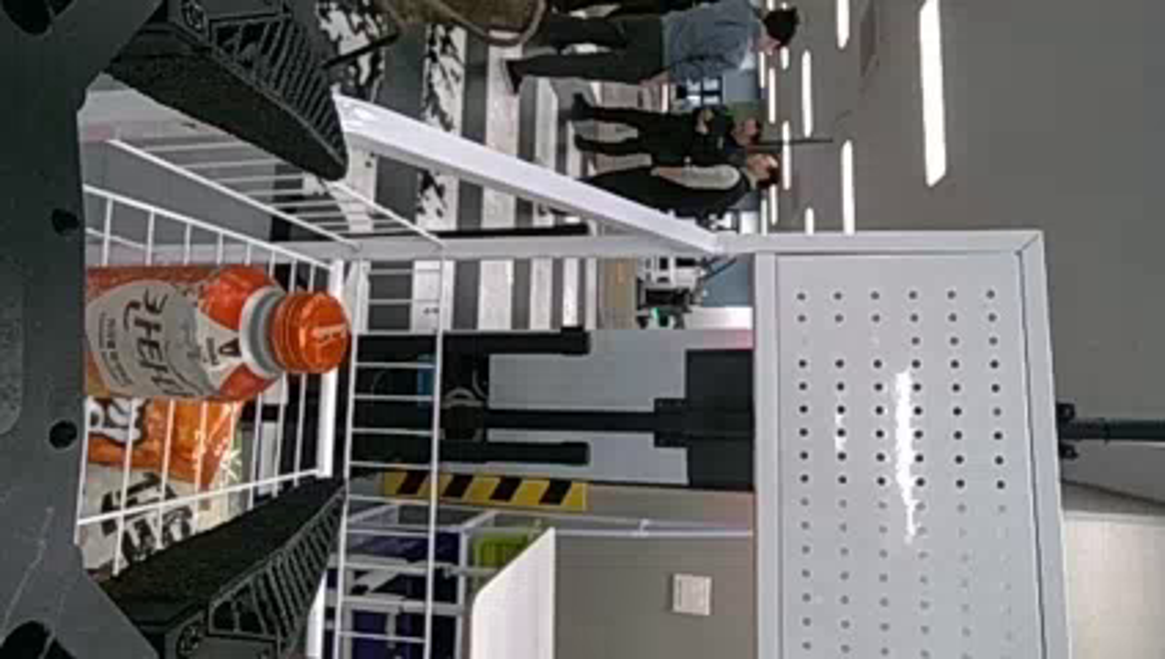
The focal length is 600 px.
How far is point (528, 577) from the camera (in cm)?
143.0
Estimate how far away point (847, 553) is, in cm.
40.2
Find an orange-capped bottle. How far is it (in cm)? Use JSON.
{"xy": [199, 333], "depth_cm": 25.6}
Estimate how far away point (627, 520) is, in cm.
194.8
